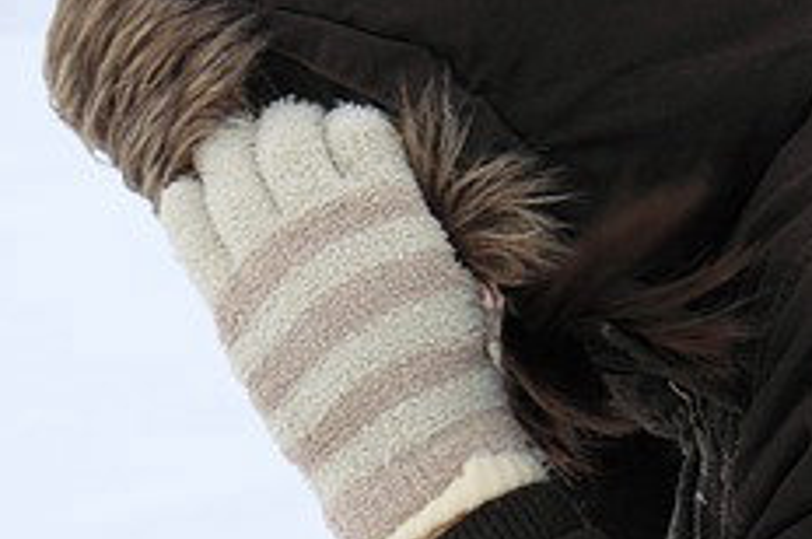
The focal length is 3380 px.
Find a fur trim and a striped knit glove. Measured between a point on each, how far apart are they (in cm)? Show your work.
Fur trim: at (484, 204), depth ≈ 125.2 cm
Striped knit glove: at (348, 323), depth ≈ 125.6 cm
Offset in the image plane ≈ 6.7 cm
Depth offset = 125.6 − 125.2 = 0.4 cm
Distance = √(offset in the image plane² + depth offset²) = √(6.7² + 0.4²) = 6.7 cm
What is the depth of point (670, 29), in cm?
123.7
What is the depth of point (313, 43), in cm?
129.2
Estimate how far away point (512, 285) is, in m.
1.257
